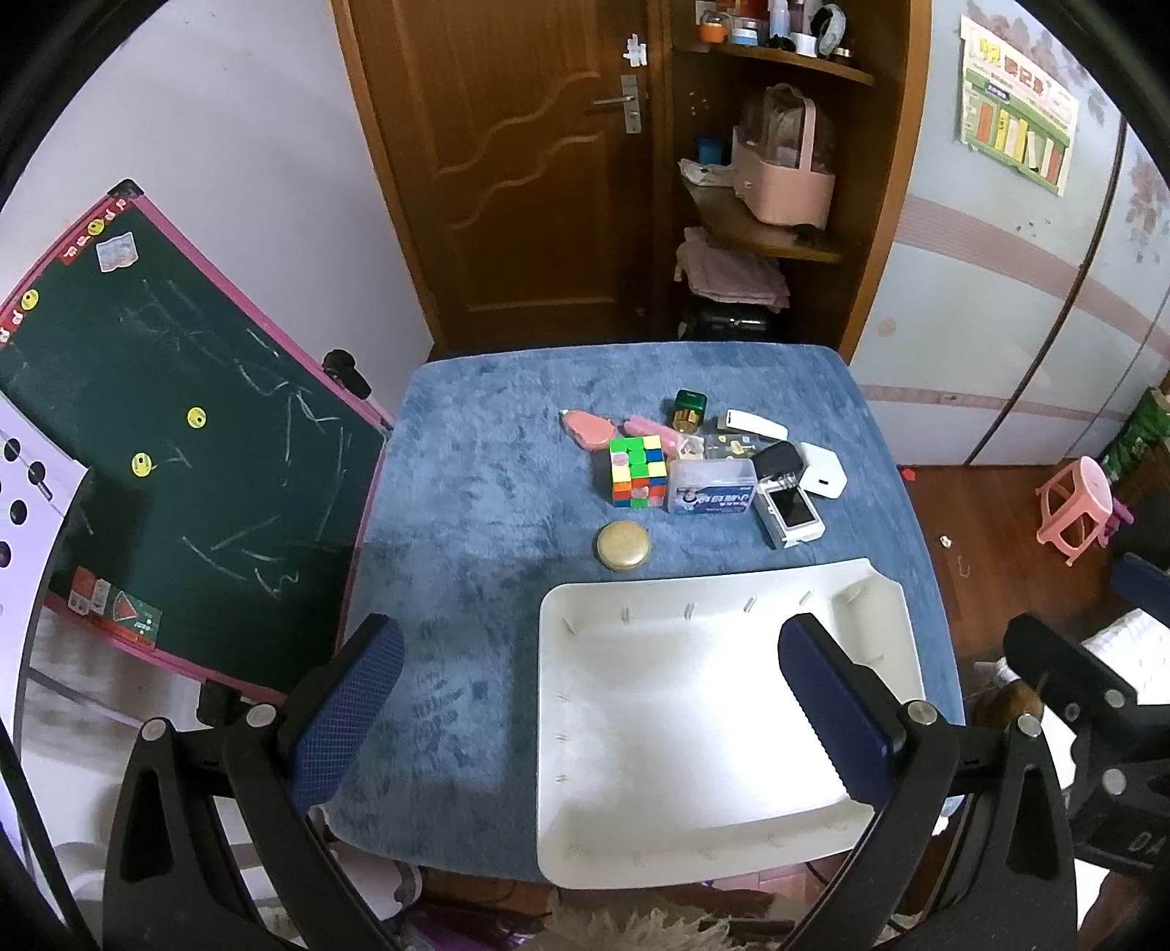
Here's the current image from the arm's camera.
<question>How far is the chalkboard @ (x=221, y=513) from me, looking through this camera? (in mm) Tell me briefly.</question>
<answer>It's roughly 420 millimetres from the lens.</answer>
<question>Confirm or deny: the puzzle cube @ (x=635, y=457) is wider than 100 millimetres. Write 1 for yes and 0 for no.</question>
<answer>0</answer>
